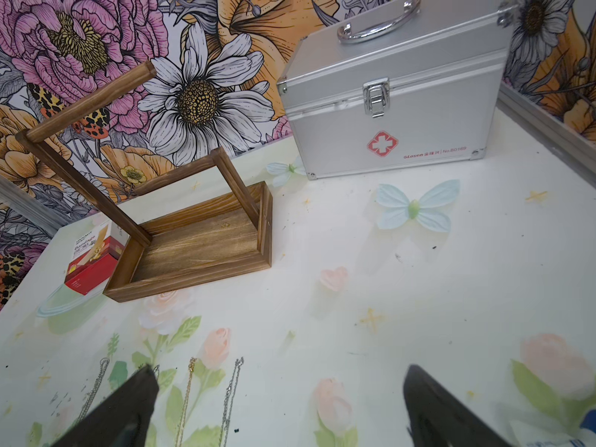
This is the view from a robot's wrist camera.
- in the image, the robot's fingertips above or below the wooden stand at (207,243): below
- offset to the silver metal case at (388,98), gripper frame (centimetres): right by 13.6; up by 8.9; forward by 29.3
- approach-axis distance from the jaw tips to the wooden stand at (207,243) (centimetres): 32.7
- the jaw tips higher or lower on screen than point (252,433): higher
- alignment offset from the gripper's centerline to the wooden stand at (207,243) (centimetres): left by 13.0; down by 12.5
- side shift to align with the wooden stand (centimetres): left by 13.0
